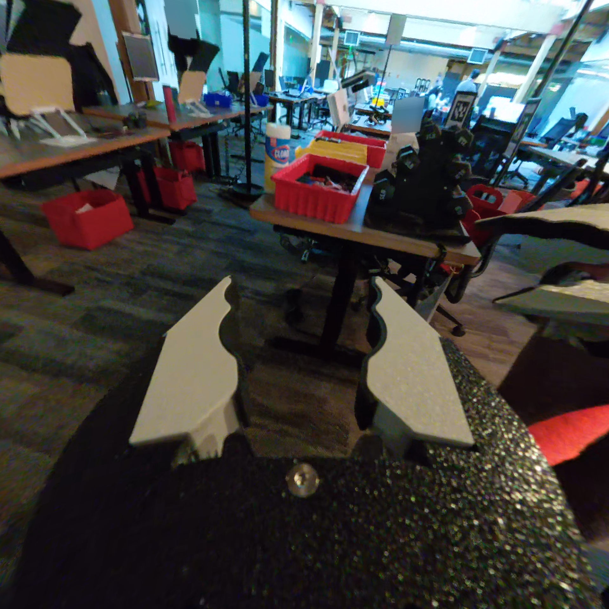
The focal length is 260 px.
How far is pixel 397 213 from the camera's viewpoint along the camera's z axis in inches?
34.52

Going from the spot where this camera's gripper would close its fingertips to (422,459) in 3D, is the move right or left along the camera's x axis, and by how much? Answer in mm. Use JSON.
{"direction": "right", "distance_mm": 28}

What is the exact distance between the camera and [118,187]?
2.717 m

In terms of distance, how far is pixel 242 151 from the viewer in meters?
4.446

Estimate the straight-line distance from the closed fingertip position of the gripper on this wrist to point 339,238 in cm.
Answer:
77.0

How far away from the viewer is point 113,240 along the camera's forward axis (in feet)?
6.521

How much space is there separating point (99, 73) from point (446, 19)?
564.4 centimetres

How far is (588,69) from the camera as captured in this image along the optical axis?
4707mm

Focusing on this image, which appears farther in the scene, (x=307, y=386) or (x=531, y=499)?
(x=307, y=386)

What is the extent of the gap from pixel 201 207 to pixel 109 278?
1273 millimetres

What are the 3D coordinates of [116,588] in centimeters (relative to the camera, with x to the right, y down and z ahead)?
(-2.8, 4.2, 3.8)

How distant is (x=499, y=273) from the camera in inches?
90.50

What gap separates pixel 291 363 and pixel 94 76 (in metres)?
3.134

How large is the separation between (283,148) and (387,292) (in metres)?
0.934

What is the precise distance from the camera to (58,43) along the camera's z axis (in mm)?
1192

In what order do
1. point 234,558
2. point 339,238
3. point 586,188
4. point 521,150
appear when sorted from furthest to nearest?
point 521,150
point 586,188
point 339,238
point 234,558

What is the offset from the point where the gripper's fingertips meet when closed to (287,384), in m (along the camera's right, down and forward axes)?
(-0.085, 0.405, 1.097)

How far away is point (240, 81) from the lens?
11.112 feet

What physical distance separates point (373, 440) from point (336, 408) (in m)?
1.217

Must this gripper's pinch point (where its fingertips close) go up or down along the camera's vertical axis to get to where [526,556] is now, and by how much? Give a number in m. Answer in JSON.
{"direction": "down", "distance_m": 0.056}

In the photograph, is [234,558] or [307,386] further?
[307,386]

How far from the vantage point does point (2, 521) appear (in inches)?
31.17

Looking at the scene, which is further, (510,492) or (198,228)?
(198,228)

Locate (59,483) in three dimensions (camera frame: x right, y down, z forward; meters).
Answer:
(-0.050, 0.037, 0.053)

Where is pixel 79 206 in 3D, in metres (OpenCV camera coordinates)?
(-1.740, -0.758, 1.972)

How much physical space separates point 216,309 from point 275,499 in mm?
74

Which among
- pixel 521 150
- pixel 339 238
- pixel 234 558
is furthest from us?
pixel 521 150
